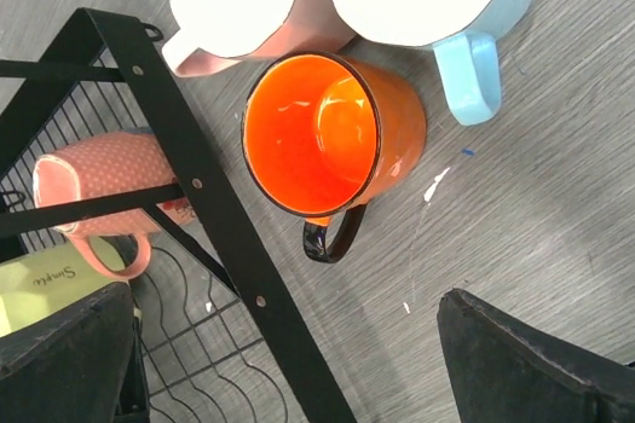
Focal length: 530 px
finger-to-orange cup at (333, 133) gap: 23cm
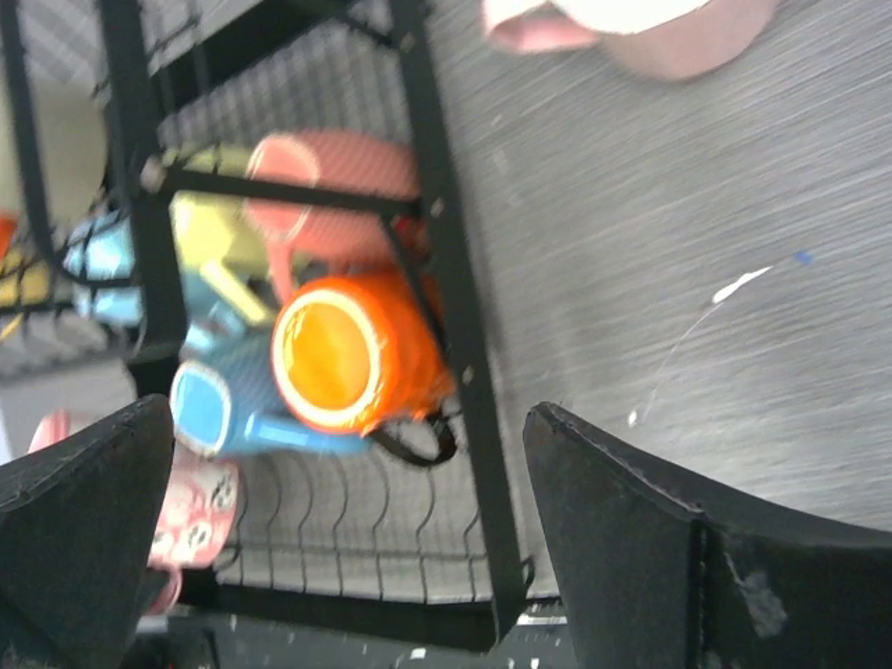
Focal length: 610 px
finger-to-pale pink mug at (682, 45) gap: 21cm
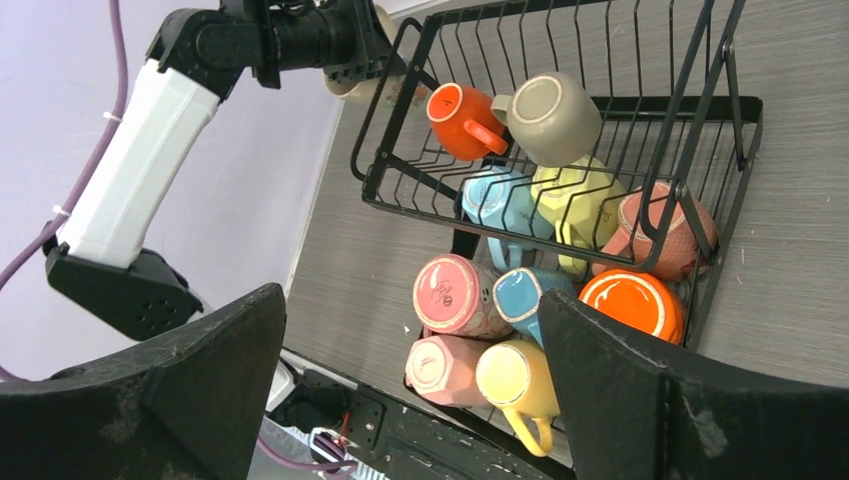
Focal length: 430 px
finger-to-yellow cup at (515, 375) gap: 29cm
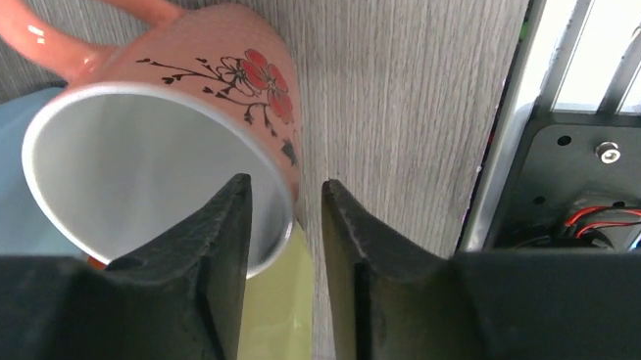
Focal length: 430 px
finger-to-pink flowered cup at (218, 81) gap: 5cm
